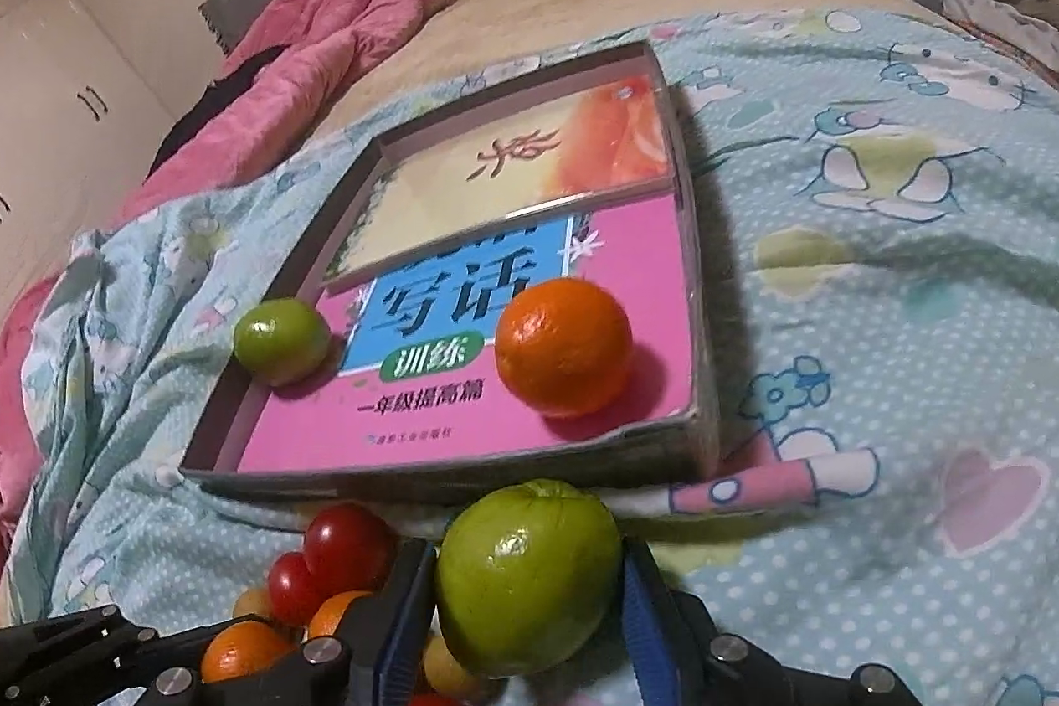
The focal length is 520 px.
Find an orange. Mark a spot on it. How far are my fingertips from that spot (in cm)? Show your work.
Where the fingertips would meet: at (532, 560), depth ≈ 12.9 cm
Orange: at (563, 336), depth ≈ 13.3 cm
Ahead = object depth − fingertip depth = 13.3 − 12.9 = 0.4 cm
Right of the fingertips ≈ 0.8 cm
Down from the fingertips ≈ -5.8 cm
Straight-line distance = √(ahead² + right² + down²) = √(0.4² + 0.8² + (-5.8)²) = 5.9 cm
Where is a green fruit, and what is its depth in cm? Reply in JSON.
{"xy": [531, 563], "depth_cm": 10.0}
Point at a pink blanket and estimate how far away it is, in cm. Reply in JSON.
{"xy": [349, 11], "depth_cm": 104.9}
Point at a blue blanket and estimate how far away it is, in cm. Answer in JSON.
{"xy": [953, 301], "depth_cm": 12.8}
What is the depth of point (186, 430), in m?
0.28
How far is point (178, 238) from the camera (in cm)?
42.0
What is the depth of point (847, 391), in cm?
13.2
